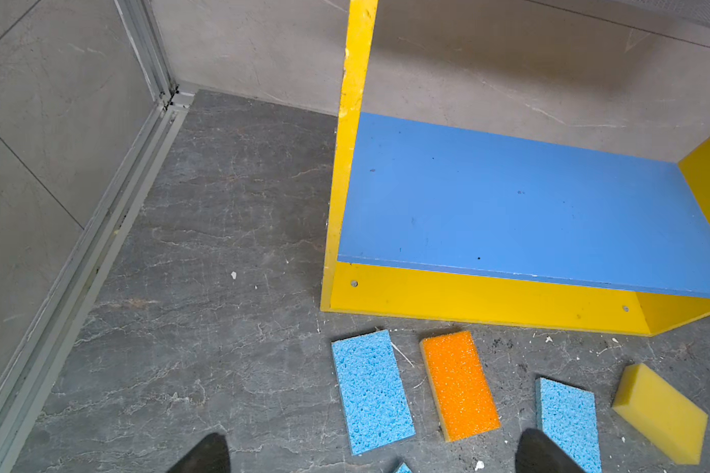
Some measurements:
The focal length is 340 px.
- Would a leftward swipe starting at the light blue sponge at (x=566, y=404), as seen by the camera, head toward the orange sponge at (x=458, y=382)?
= yes
- Always grabbing the rightmost remaining item in view, which of the thick yellow sponge at (x=651, y=406) or the orange sponge at (x=458, y=382) gets picked second?
= the orange sponge
- If the thick yellow sponge at (x=651, y=406) were nudged toward the picture's centre line, which way would it travel, right or left?
= left
